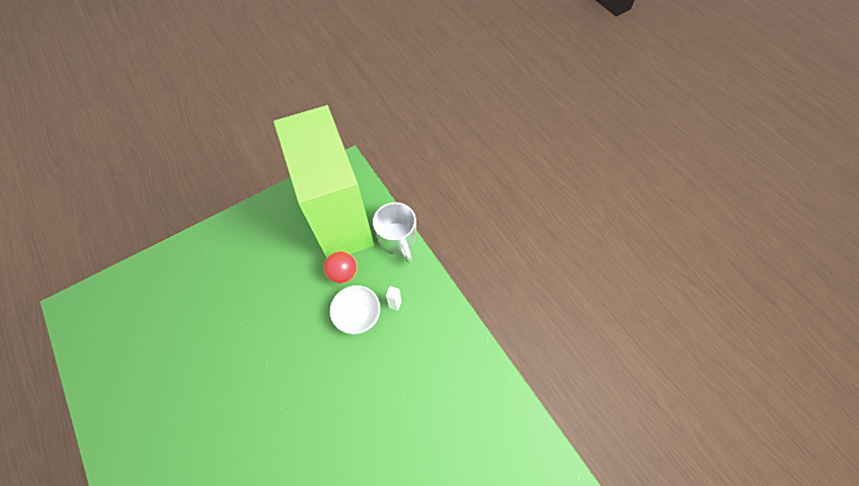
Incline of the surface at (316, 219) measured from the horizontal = 90°
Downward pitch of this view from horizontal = 64°
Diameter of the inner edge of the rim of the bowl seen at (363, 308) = 8.0 cm
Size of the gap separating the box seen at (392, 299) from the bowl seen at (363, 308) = 1.4 cm
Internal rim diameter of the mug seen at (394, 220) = 7.0 cm
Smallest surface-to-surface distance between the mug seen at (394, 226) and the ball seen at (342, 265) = 5.4 cm
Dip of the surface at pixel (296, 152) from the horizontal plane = 0°
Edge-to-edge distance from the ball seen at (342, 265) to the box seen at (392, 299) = 7.6 cm
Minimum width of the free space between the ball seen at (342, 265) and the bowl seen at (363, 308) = 1.3 cm
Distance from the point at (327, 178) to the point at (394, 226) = 22.1 cm
